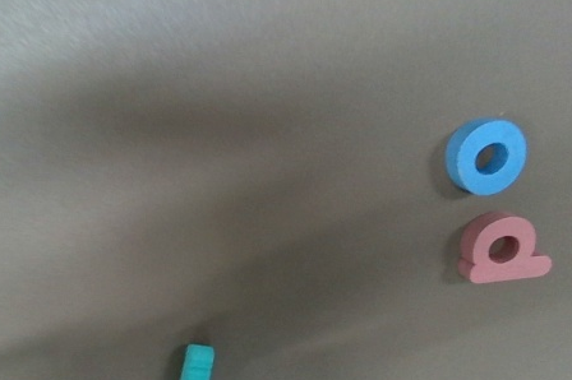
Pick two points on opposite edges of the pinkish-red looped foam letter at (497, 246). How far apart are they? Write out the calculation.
True span ≈ 2.6 cm
Edge pixels: (462, 250), (535, 242)
Apparent span = √((535 − 462)² + (250 − 242)²) = 73 px
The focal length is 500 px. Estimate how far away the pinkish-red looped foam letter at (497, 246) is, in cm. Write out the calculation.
Depth = focal length × true span ÷ apparent span = 500 × 2.6 ÷ 73 = 17.8 cm
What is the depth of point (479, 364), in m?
0.201
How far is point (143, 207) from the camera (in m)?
0.160
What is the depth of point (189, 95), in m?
0.150
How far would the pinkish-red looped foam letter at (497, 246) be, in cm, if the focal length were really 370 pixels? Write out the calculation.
Depth = focal length × true span ÷ apparent span = 370 × 2.6 ÷ 73 = 13.2 cm
